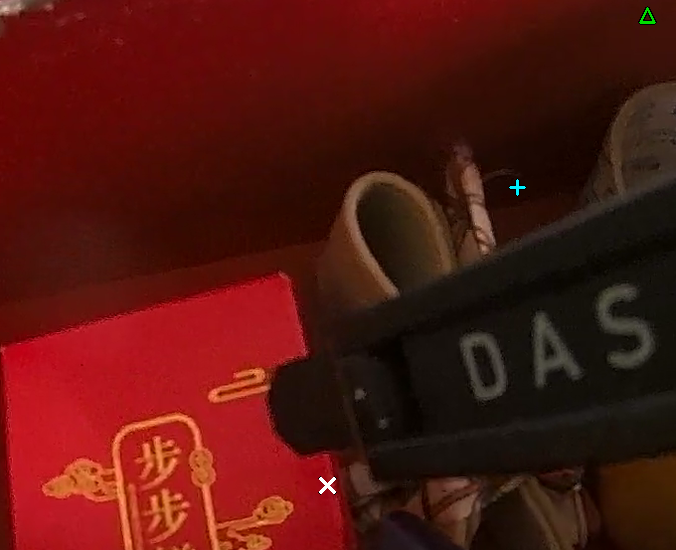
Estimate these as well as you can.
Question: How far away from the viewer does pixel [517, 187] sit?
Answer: 24.6 cm

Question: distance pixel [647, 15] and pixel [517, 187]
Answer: 8.0 cm

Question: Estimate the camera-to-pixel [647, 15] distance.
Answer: 18.4 cm

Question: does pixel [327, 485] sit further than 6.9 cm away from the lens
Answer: Yep

